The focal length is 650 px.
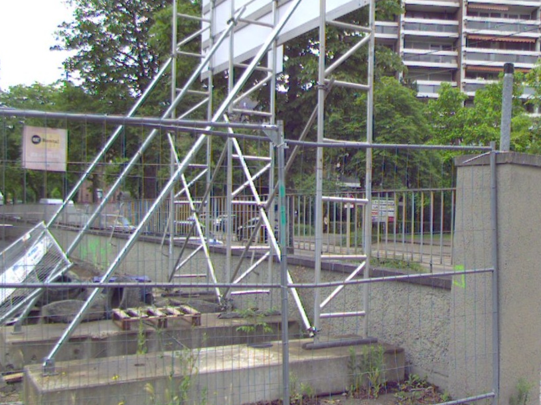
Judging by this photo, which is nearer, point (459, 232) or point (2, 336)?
point (459, 232)

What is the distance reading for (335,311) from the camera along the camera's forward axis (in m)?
5.78

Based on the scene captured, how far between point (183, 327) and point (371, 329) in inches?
77.0

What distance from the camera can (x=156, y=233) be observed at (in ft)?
42.0

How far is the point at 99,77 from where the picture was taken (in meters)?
28.9

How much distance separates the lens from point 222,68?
24.4 feet

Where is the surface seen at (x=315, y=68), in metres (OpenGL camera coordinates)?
(0.41, 1.12, -5.69)

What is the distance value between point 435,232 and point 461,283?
2.30ft

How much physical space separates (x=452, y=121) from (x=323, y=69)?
49005 mm

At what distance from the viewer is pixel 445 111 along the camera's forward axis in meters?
52.7

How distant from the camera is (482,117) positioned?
158 ft

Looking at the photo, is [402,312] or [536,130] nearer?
[402,312]

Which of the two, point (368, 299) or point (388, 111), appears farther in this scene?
point (388, 111)

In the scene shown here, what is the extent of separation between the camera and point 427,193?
5842 mm

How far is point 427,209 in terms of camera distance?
227 inches

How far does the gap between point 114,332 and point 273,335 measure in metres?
1.76

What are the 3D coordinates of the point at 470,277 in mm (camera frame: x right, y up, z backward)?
(1570, -561, -4944)

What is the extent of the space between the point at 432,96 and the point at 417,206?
48.3 meters

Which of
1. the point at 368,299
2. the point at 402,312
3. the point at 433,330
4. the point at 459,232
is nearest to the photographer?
the point at 459,232

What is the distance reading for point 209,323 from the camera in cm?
696

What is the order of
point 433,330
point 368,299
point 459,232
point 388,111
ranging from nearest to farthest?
point 459,232 → point 433,330 → point 368,299 → point 388,111

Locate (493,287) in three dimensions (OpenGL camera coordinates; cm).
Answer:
(167, -61, -470)

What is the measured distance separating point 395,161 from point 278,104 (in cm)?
2518
